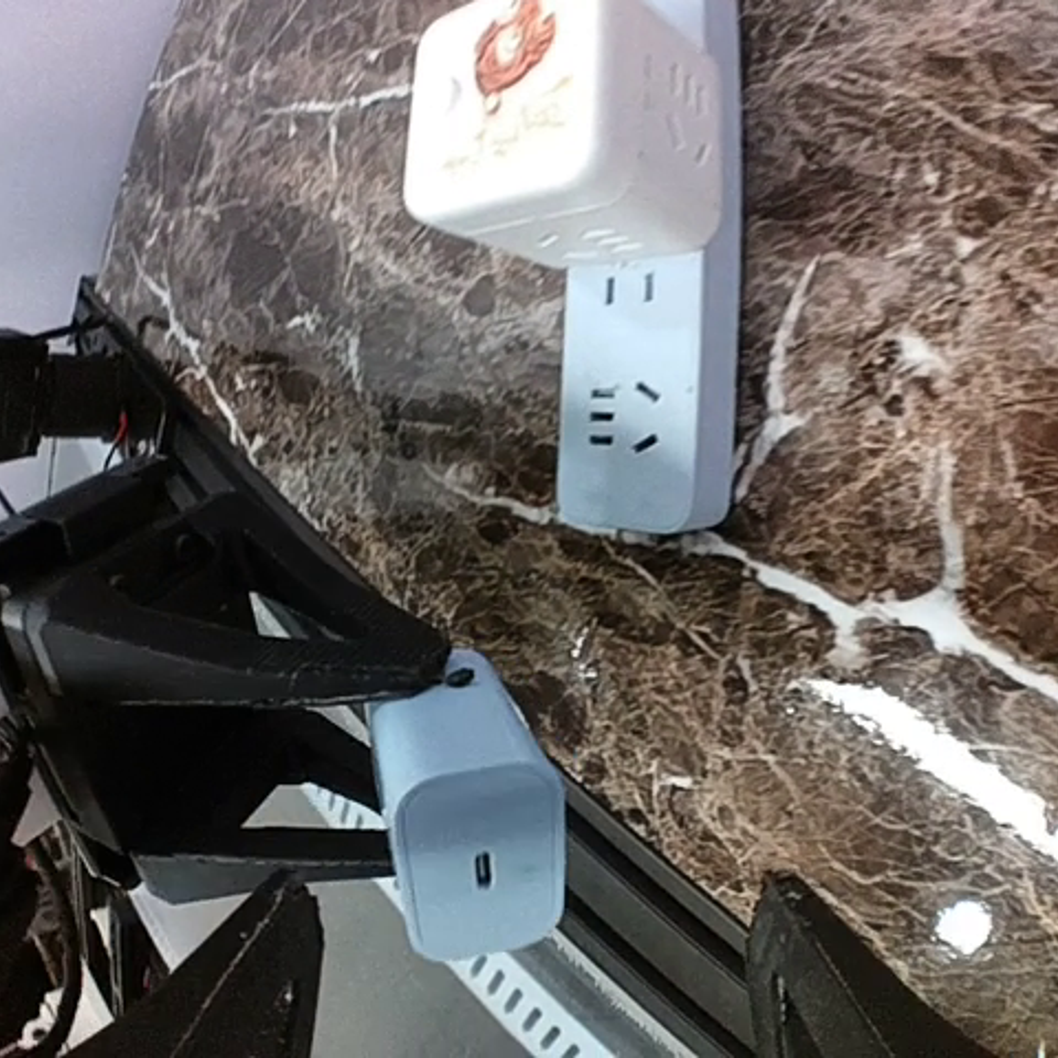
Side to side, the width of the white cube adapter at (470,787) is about 3 centimeters.
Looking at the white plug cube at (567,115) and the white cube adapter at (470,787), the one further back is the white plug cube.
